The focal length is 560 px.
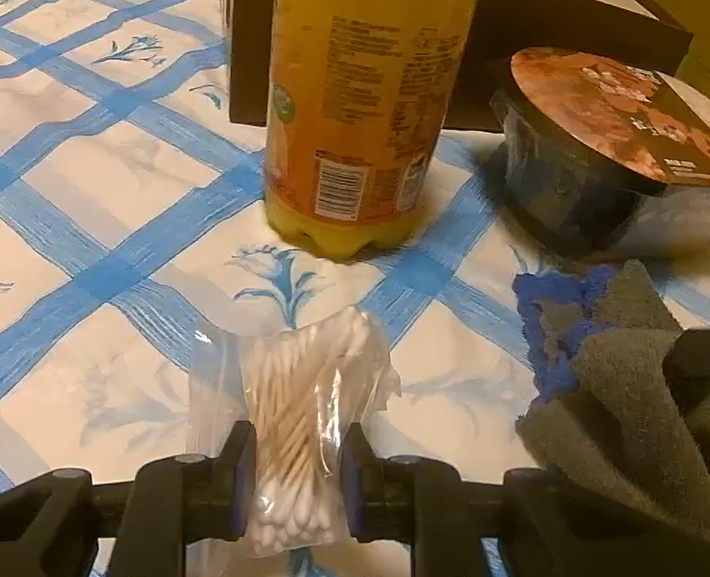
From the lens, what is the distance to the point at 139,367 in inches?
8.74

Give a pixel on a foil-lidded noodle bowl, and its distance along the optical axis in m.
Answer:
(635, 139), 0.256 m

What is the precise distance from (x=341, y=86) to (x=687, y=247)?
0.854 feet

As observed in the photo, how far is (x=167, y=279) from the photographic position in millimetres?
255

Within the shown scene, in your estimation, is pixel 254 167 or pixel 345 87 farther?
pixel 254 167

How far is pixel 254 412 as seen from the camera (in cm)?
14.9

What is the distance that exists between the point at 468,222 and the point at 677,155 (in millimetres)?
130

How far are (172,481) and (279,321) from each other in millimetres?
167

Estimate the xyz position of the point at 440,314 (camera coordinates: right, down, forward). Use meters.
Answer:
(0.042, 0.013, 0.274)

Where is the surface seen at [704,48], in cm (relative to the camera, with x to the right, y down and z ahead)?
(42.0, -28.2, 51.9)

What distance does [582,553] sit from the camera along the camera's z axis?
64mm

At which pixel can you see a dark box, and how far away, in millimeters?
[553,13], 312 millimeters

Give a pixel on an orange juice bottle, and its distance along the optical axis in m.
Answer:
[367,74], 0.207 m

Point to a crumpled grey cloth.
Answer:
(650, 424)

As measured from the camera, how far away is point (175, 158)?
1.023 ft

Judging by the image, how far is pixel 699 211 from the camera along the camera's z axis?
27.8cm

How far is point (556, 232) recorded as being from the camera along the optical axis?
0.31 m

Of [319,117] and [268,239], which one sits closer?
[319,117]

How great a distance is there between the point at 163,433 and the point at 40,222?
0.14 m

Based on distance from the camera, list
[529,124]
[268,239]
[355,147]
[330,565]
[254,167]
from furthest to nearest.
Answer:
[254,167] → [268,239] → [529,124] → [355,147] → [330,565]

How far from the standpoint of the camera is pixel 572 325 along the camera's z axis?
0.857 ft
